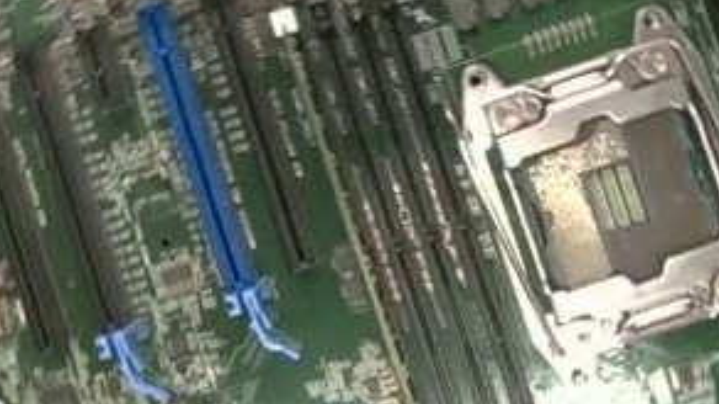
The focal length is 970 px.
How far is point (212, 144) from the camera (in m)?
0.30
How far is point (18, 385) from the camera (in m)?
0.30
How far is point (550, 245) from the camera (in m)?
0.29
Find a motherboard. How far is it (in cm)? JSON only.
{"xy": [469, 102], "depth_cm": 29.7}
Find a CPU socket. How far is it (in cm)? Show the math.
Location: (634, 220)
Edges: (581, 66), (665, 329)
Size in the image = sqrt((665 - 581)^2 + (329 - 66)^2) = 276 px
Actual size ≈ 8.2 cm
Distance = focal length * actual size / size in the image = 970 * 8.2 / 276 = 28.8 cm
